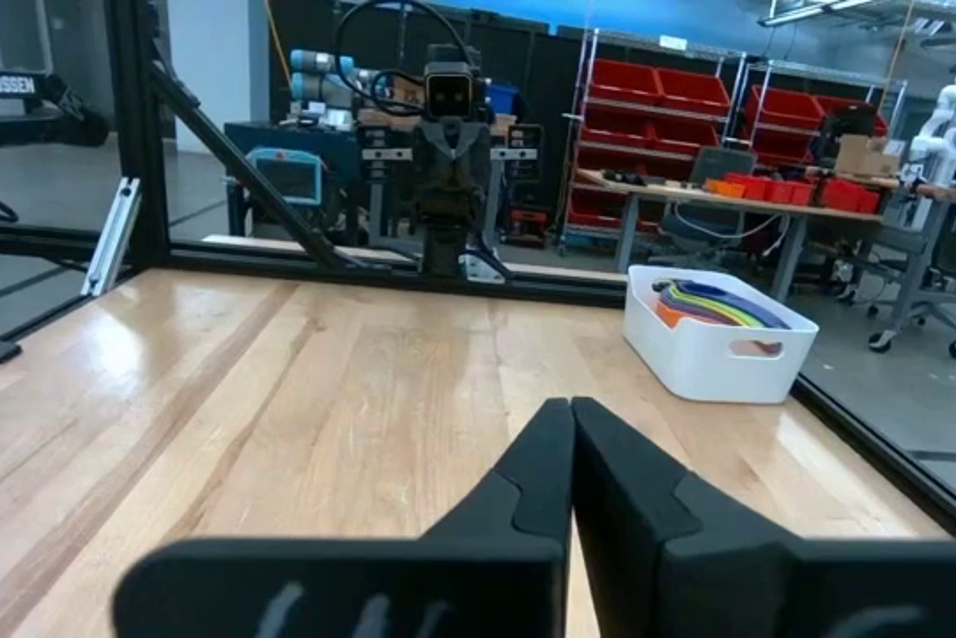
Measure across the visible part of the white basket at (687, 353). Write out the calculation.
True span ≈ 18.7 cm
Edge pixels: (624, 328), (809, 346)
Apparent span = √((809 − 624)² + (346 − 328)²) = 186 px
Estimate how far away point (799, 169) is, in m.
3.535
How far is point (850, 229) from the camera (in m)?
3.519
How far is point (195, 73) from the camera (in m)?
4.277
